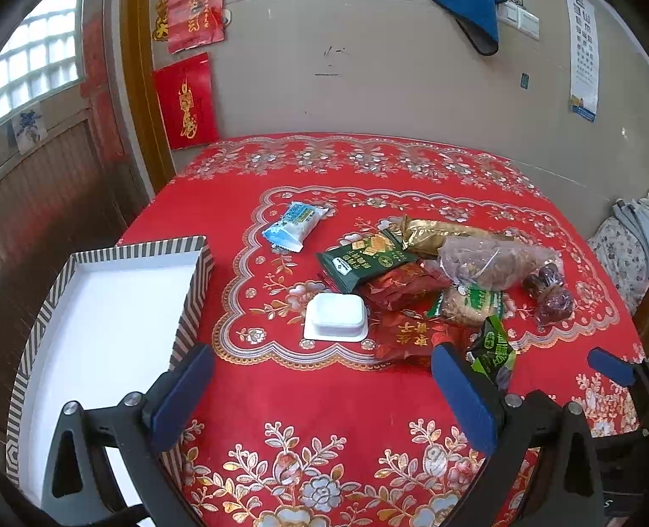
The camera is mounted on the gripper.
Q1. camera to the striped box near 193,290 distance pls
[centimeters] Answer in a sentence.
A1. The camera sees the striped box near 193,290 at a depth of 19.9 cm.

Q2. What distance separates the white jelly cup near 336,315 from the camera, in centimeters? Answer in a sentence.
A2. The white jelly cup near 336,315 appears at a camera distance of 20.2 cm.

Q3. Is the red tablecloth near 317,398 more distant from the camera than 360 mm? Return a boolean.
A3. false

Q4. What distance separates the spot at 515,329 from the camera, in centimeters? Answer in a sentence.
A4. From where the picture was taken, the spot at 515,329 is about 20.5 cm away.

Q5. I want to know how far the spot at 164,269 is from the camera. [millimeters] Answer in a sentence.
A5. The estimated depth of the spot at 164,269 from the camera is 250 mm.

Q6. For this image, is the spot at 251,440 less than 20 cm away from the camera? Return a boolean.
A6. true

